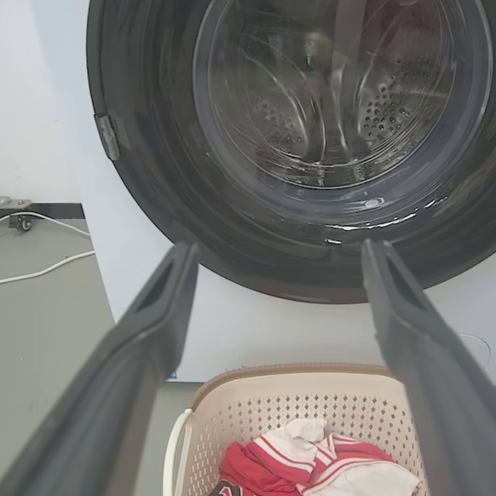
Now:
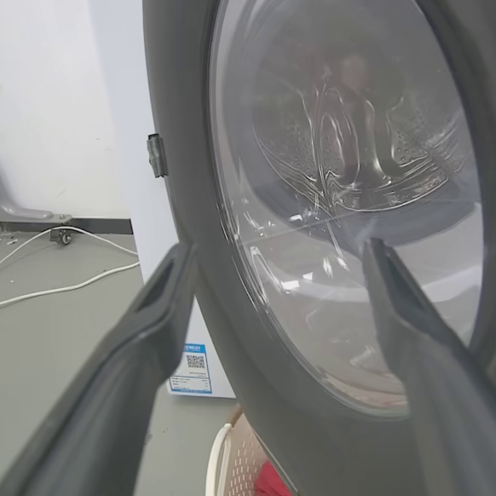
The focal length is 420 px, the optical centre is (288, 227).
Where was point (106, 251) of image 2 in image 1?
[69, 237]
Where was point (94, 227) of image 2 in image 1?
[54, 213]
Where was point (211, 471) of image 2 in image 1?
[170, 458]
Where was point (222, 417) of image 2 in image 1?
[184, 402]
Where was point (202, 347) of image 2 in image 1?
hidden
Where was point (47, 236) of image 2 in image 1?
[5, 222]
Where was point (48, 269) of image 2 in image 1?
[7, 257]
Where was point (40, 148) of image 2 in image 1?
out of view
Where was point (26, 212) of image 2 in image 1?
out of view
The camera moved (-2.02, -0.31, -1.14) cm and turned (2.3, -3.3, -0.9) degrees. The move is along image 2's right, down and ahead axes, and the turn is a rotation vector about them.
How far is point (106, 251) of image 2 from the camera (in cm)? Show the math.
Same point in image 1: (69, 237)
Lens distortion: small
Without the rotation = (69, 237) rotated by (-2.3, 3.3, 0.9) degrees = (98, 250)
Shift in x = 98 − 106 = -8 px, too small to triangulate
Depth by eye ≈ 118.7 cm
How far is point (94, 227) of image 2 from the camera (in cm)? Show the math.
Same point in image 1: (54, 213)
Lens distortion: small
Without the rotation = (54, 213) rotated by (-2.3, 3.3, 0.9) degrees = (85, 227)
Shift in x = 85 − 94 = -9 px, too small to triangulate
Depth by eye ≈ 128.2 cm
